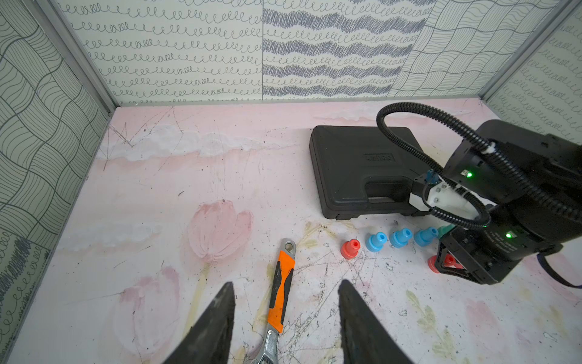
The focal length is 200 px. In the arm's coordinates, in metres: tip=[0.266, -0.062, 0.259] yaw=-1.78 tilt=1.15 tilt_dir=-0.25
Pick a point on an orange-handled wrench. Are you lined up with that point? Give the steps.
Orange-handled wrench: at (281, 293)
Going straight down, the gripper lands at: (271, 332)
Offset right in the picture ≈ 0.012 m
Offset up in the picture ≈ 0.043 m
Picture right, in the arm's axes = (cos(yaw), sin(yaw)) = (cos(-1.78), sin(-1.78)) = (-0.208, -0.978)
Picture up, in the arm's axes = (-sin(yaw), cos(yaw)) = (0.978, -0.208)
Move = offset right · picture right + offset up · picture up = 0.012 · (-0.208, -0.978) + 0.043 · (0.978, -0.208) = (0.040, -0.021) m
New position = tip + move = (0.266, -0.062) + (0.040, -0.021) = (0.306, -0.083) m
Length of the move = √(0.040² + (-0.021)²) = 0.045 m
Lined up (within 0.02 m)? 0.045 ≥ 0.02, so no
